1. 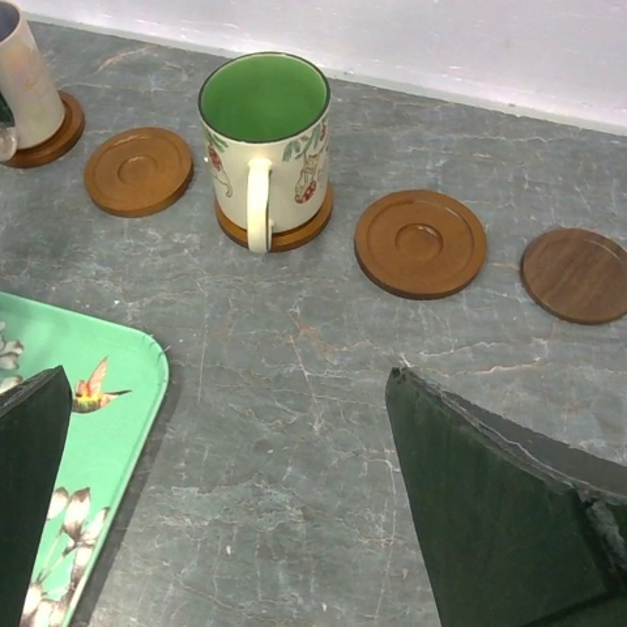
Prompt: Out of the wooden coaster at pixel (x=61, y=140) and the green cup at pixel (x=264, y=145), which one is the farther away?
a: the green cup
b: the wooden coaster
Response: b: the wooden coaster

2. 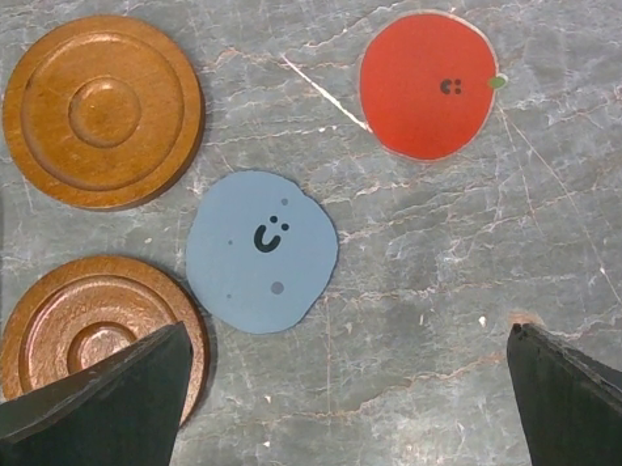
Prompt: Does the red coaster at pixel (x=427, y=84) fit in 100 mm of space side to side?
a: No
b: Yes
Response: b: Yes

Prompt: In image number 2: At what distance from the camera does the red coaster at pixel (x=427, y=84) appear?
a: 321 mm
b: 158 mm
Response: a: 321 mm

